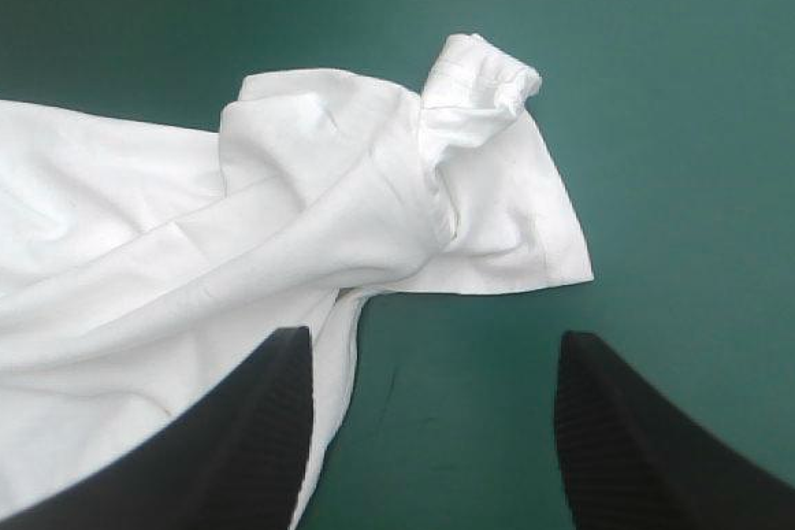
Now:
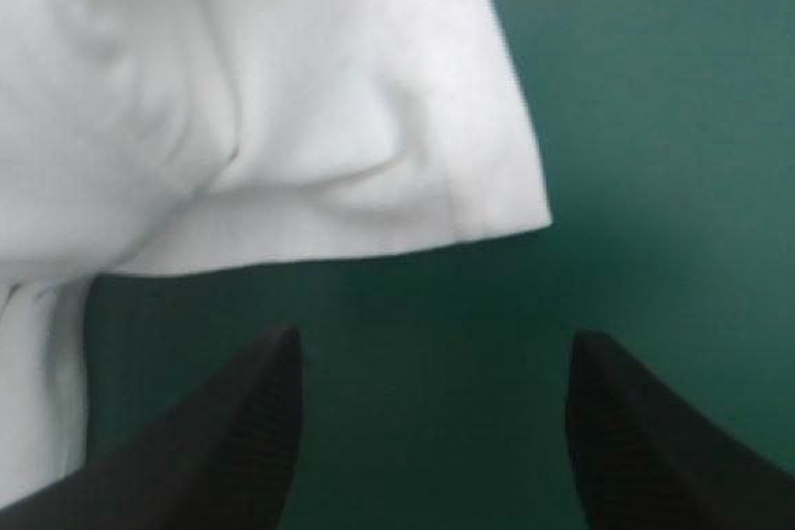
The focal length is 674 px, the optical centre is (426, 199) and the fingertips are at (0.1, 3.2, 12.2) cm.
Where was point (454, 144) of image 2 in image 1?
[547, 239]
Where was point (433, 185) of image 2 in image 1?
[537, 257]
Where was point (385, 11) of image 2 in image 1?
[513, 181]
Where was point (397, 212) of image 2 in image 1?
[519, 270]
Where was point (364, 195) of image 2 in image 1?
[504, 261]
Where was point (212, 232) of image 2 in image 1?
[435, 275]
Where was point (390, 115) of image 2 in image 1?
[515, 226]
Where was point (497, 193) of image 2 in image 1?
[567, 263]
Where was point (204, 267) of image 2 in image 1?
[430, 290]
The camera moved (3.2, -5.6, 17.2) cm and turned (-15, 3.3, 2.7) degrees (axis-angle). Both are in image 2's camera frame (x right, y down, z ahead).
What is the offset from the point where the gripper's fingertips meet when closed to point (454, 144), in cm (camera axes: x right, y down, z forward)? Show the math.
Same point in image 1: (547, 239)
Lens distortion: small
Without the rotation = (547, 239) rotated by (15, -3.3, -2.7) degrees = (507, 56)
Parallax in y = 56 - 144 = -88 px
Pixels from centre = 56 - 199 = -143 px
Depth = (focal length * move down - pixels from centre * move ahead) / parallax = (674 * (-5.6) - (-143) * 17.2) / (-88) = (-3774.4 - (-2459.6)) / (-88) = -1314.8 / (-88) = 14.9 cm
Right of the camera = (x - centre x) * depth / focal length = (454 - 426) * 14.9 / 674 = 0.6 cm
Down from the camera = (y - centre y) * depth / focal length = (144 - 199) * 14.9 / 674 = -1.2 cm
Offset = (right, down, depth) - fingertips = (0.6, -1.2, 14.9) - (0.1, 3.2, 12.2) = (0.5, -4.4, 2.7) cm
Between the fingers? no
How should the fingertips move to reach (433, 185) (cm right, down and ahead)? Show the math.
Same point in image 1: (537, 257)
Lens distortion: small
Without the rotation = (537, 257) rotated by (15, -3.3, -2.7) degrees = (497, 75)
Parallax in y = 75 - 185 = -110 px
Pixels from centre = 75 - 199 = -124 px
Depth = (focal length * move down - pixels from centre * move ahead) / parallax = (674 * (-5.6) - (-124) * 17.2) / (-110) = (-3774.4 - (-2132.8)) / (-110) = -1641.6 / (-110) = 14.9 cm
Right of the camera = (x - centre x) * depth / focal length = (433 - 426) * 14.9 / 674 = 0.2 cm
Down from the camera = (y - centre y) * depth / focal length = (185 - 199) * 14.9 / 674 = -0.3 cm
Offset = (right, down, depth) - fingertips = (0.2, -0.3, 14.9) - (0.1, 3.2, 12.2) = (0.1, -3.5, 2.7) cm
Between the fingers? no
